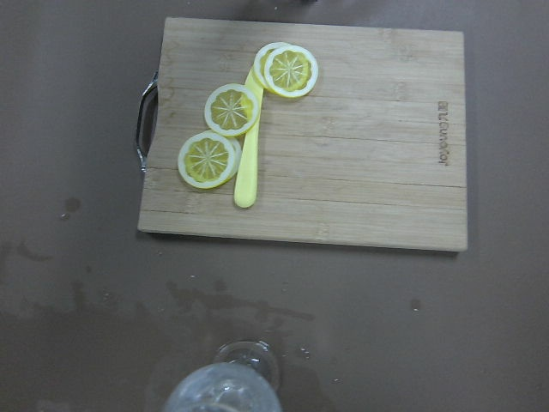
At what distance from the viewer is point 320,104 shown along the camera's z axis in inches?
16.50

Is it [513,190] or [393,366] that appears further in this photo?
[513,190]

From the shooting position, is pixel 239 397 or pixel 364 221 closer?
pixel 239 397

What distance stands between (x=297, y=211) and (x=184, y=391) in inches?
8.00

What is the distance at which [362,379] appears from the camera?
38.4 centimetres

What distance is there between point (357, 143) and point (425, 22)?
173 mm

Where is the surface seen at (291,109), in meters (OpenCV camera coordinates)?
(0.017, -0.101, 0.418)

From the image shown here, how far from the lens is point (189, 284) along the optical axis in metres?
0.403

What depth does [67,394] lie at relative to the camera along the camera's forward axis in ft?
1.262

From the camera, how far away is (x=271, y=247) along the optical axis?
409mm

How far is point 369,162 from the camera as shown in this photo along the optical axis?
0.407m

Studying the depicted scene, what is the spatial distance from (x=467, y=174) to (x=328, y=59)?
0.629ft

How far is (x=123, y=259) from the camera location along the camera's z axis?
0.409 m

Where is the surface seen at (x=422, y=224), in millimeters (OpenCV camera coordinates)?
(146, 20, 395)

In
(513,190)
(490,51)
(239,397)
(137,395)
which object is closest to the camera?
(239,397)

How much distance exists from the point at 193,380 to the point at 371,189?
247mm

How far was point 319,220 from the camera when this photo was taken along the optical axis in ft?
1.301

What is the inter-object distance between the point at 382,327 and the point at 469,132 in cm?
22.8

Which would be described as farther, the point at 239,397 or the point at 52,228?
the point at 52,228

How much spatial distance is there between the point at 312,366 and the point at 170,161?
0.250 metres

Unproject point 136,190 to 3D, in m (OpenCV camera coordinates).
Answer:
(-0.148, -0.015, 0.422)

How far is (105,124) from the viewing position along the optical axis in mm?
437

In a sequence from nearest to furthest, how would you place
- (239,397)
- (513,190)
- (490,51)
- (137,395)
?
1. (239,397)
2. (137,395)
3. (513,190)
4. (490,51)
